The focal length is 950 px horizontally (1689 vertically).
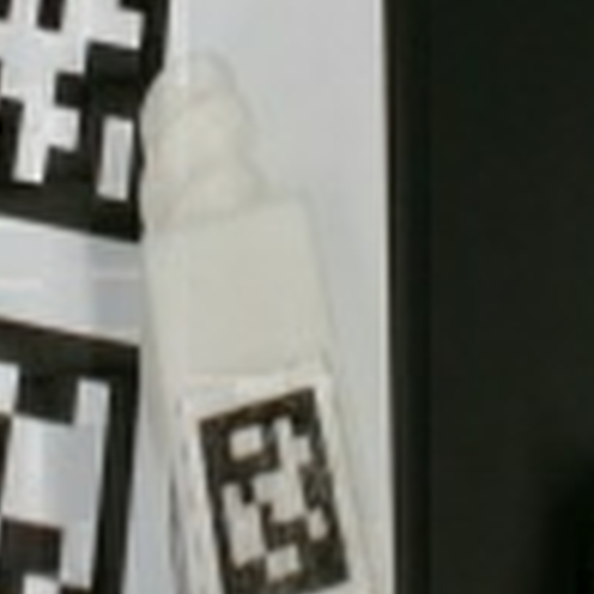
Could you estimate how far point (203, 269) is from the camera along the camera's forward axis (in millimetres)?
161

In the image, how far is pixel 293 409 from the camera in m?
0.156

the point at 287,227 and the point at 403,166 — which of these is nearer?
the point at 287,227

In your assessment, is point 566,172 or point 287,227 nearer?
point 287,227

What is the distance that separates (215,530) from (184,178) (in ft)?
0.139

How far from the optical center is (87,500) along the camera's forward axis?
6.97 inches

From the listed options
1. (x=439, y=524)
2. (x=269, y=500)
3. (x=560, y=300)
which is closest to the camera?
(x=269, y=500)

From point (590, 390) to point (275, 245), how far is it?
0.075 m

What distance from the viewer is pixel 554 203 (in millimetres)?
216

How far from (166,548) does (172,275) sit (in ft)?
0.108

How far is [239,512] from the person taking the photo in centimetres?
14.9

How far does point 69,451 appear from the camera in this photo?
0.179m

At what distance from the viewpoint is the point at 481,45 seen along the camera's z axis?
228 mm

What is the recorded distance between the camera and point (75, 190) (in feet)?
0.650

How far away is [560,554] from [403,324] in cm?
3.9

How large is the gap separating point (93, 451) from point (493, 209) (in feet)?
0.302

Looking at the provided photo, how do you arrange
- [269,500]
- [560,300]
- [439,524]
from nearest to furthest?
1. [269,500]
2. [439,524]
3. [560,300]

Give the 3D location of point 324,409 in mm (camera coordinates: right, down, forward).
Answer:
(4, 10, 157)

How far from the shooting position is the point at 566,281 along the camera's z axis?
0.210 meters

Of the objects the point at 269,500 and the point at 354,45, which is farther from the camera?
the point at 354,45

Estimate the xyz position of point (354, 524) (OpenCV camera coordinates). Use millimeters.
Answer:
(9, 20, 151)

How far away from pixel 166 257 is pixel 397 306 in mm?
59

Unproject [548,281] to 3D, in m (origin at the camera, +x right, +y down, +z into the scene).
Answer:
(0.053, -0.002, 0.209)
